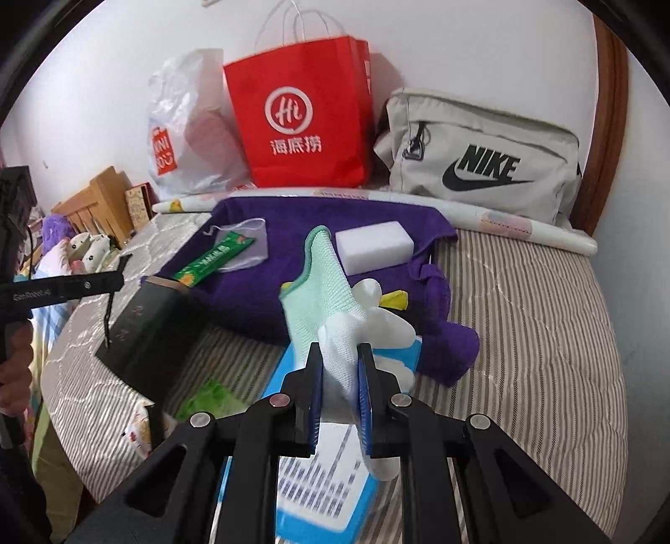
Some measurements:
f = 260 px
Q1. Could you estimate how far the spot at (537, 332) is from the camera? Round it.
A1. about 22 cm

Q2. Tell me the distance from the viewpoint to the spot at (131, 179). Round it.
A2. about 68 cm

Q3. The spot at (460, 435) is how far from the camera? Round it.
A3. about 6 cm

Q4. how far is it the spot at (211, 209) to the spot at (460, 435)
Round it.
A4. about 51 cm

